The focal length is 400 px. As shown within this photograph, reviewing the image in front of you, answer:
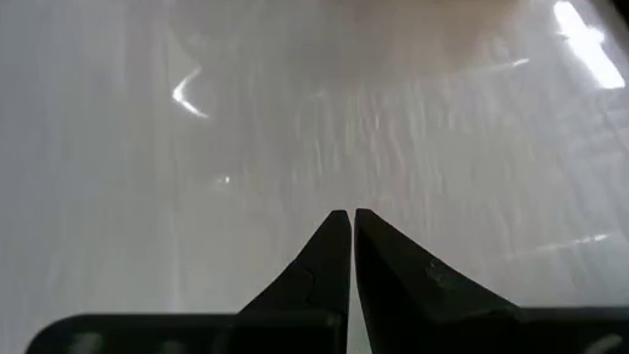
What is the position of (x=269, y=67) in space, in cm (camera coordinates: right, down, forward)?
(-3.0, -7.4, 26.7)

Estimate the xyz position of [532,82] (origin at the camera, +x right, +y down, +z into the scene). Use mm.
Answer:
(153, -67, 271)

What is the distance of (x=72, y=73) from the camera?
0.259 meters

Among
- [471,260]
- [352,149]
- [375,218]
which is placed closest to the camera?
[375,218]

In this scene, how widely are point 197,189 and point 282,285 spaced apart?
174mm

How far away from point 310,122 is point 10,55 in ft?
0.679

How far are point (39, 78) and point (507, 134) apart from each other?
30.7 cm

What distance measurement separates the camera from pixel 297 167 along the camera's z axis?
238 millimetres

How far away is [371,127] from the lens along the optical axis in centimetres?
25.1

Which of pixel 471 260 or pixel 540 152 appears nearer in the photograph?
pixel 471 260

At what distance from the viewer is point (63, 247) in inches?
8.40

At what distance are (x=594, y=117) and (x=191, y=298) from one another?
27.8 cm

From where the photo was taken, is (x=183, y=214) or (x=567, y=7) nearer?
(x=183, y=214)

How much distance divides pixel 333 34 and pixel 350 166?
10.4 cm

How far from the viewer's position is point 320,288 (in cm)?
6.6

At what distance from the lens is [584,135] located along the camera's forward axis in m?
0.255

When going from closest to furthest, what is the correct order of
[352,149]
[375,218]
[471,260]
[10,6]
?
[375,218] < [471,260] < [352,149] < [10,6]

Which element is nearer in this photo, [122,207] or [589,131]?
[122,207]

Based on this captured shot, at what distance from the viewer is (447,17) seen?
29.2cm

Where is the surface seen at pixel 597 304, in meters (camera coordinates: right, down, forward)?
(0.153, 0.069, 0.212)

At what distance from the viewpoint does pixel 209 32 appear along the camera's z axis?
277mm

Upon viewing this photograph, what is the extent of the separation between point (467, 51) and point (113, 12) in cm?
25.7

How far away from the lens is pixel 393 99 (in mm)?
260
